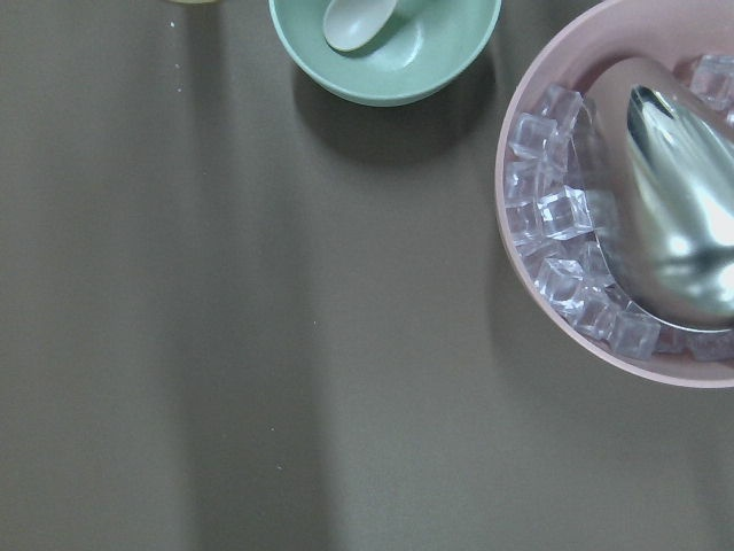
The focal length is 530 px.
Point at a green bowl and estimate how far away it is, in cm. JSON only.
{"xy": [431, 39], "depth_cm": 35.3}
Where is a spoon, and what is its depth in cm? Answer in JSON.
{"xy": [352, 22], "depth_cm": 35.3}
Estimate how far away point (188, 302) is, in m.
0.35
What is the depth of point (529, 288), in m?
0.26
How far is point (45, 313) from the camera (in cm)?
35.5
